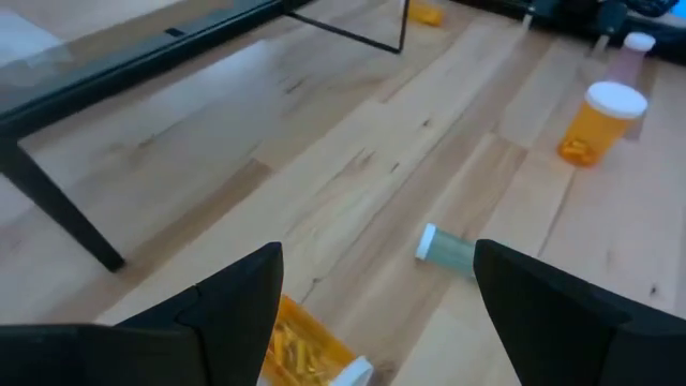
Operator: Up-down offset from the TCP line to the wide orange medicine bottle near (615,103), per the wrist camera? Answer in cm. Answer in JSON. Use signs: + is up.
Robot: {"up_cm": 3.0}
Operator: Where does the small teal bottle near (444,250) sit laterally compared with the fingertips? Answer in cm. Answer in JSON. Positive means left.
Robot: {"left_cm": -6.0}
Operator: what's the side-to-side gap from the fingers to the wide orange medicine bottle near (615,103)
Answer in cm. Answer in JSON. Use signs: + is left.
Robot: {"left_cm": -21.6}
Operator: How far forward of the tool tip is the small teal bottle near (444,250), along the tool axis? Answer in cm. Answer in JSON.
Robot: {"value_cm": 12.6}
